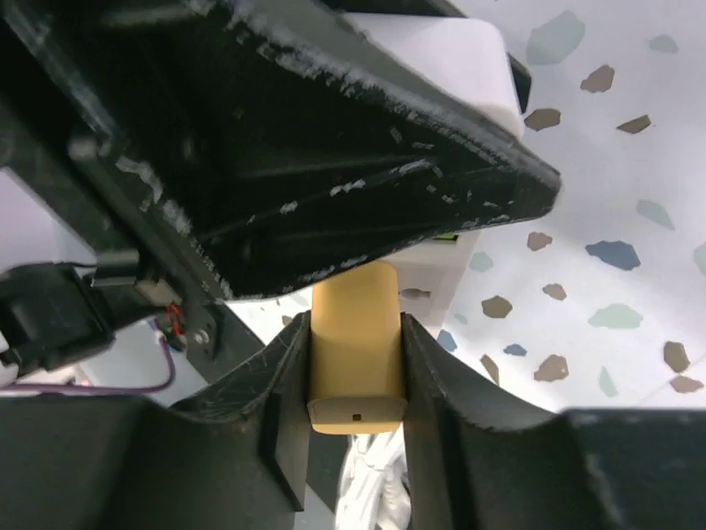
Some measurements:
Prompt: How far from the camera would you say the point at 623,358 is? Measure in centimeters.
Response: approximately 18.5 cm

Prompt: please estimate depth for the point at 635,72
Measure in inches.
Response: approximately 5.8 in

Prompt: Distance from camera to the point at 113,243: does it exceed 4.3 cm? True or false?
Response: true

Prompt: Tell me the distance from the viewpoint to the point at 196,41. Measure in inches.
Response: approximately 2.4 in

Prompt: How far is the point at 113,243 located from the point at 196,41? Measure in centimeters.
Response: approximately 4.6 cm

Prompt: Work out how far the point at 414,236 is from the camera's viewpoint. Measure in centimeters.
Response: approximately 10.2 cm

